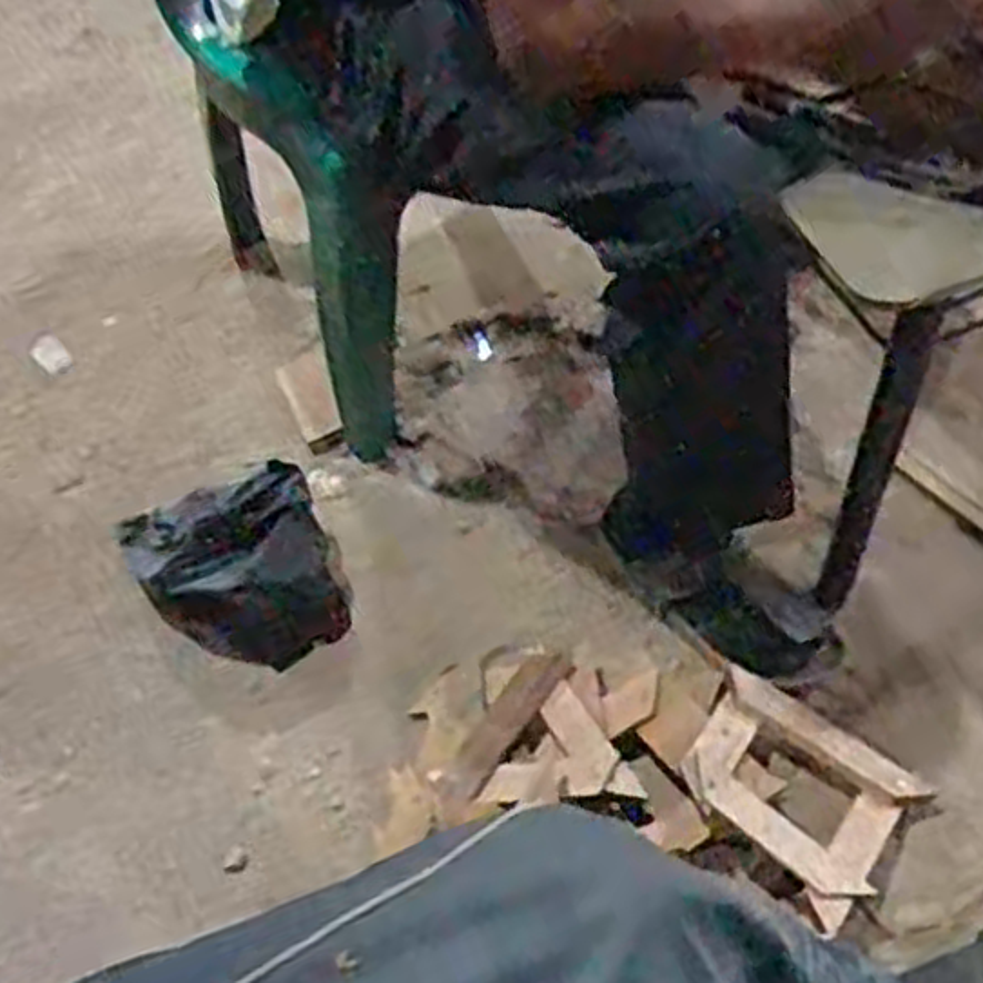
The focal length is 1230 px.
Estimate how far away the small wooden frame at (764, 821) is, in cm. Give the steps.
Edge pixels: (700, 731), (886, 844)
Physical span ~ 18.0 cm
Apparent span = sqrt((886 - 700)**2 + (844 - 731)**2) = 218 px
Depth = focal length * physical span / apparent span = 1230 * 18.0 / 218 = 101.6 cm
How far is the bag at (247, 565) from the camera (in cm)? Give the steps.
Edge pixels: (202, 487), (280, 672)
Physical span ~ 19.6 cm
Apparent span = sqrt((280 - 202)**2 + (672 - 487)**2) = 201 px
Depth = focal length * physical span / apparent span = 1230 * 19.6 / 201 = 119.9 cm
